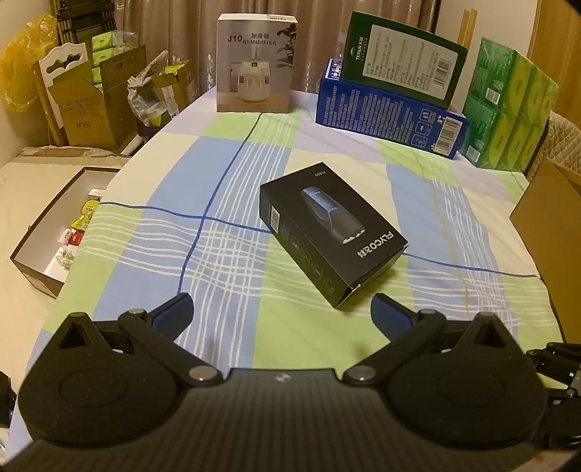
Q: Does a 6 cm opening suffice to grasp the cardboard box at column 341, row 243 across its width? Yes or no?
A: no
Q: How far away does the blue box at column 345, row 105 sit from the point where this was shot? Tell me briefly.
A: About 42.1 cm from the camera.
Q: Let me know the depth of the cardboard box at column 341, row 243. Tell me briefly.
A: About 21.7 cm.
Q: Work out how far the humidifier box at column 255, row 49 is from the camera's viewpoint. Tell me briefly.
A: About 38.1 cm.
